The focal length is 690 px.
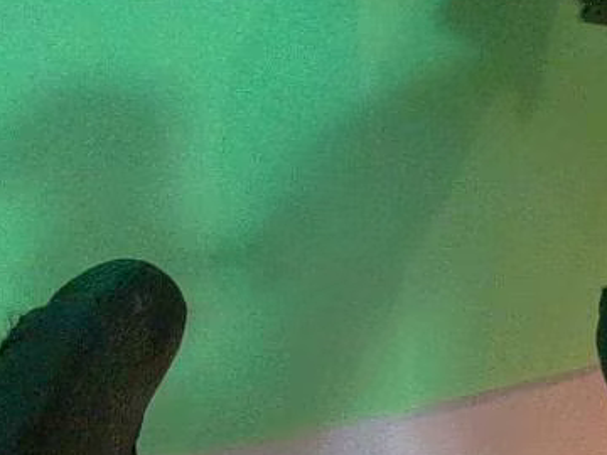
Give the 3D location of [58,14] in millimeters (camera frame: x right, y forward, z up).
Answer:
(-77, 219, 67)

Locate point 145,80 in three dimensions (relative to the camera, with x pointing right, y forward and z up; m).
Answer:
(-0.054, 0.239, 0.051)

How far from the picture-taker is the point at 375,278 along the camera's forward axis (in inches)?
12.73

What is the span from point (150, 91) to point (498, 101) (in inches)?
5.54

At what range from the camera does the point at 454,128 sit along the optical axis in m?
0.287

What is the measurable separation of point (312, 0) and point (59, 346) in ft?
0.626

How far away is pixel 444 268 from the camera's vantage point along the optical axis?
33.3 cm

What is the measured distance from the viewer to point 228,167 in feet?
0.878

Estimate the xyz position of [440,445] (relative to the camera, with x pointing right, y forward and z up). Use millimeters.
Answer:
(86, 425, -137)

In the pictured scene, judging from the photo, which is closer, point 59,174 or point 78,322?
point 78,322

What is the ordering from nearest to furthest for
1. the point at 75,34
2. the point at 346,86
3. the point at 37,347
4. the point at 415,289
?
1. the point at 37,347
2. the point at 75,34
3. the point at 346,86
4. the point at 415,289

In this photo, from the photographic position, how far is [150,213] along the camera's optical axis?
268 millimetres

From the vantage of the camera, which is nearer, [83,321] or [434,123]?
[83,321]

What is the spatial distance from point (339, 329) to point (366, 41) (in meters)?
0.144

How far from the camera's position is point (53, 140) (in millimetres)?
241

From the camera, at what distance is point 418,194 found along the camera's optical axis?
0.302 metres

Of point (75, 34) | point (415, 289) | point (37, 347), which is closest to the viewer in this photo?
point (37, 347)

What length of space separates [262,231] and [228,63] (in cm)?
7.5

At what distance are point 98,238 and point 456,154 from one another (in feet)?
0.497

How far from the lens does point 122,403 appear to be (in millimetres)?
80

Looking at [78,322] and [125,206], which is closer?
[78,322]

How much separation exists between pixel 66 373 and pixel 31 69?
18.1 cm

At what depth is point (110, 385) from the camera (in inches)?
3.03
